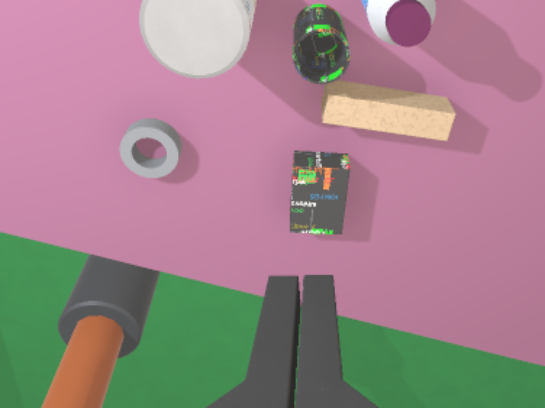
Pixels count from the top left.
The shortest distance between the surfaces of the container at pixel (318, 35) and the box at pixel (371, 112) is 2 centimeters.
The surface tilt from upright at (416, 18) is 90 degrees.
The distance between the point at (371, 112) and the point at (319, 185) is 9 centimeters.
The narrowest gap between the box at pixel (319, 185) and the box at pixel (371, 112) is 5 centimeters.
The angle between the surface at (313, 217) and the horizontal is 0 degrees.
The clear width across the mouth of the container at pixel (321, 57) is 4 centimeters.
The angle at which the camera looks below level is 57 degrees.
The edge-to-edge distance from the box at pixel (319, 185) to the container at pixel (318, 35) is 10 centimeters.
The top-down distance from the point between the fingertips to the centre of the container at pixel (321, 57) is 7 centimeters.
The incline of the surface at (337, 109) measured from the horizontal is 0 degrees.
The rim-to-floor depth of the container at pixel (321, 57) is 7 centimeters.
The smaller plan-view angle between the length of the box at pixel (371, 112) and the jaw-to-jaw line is 12 degrees.
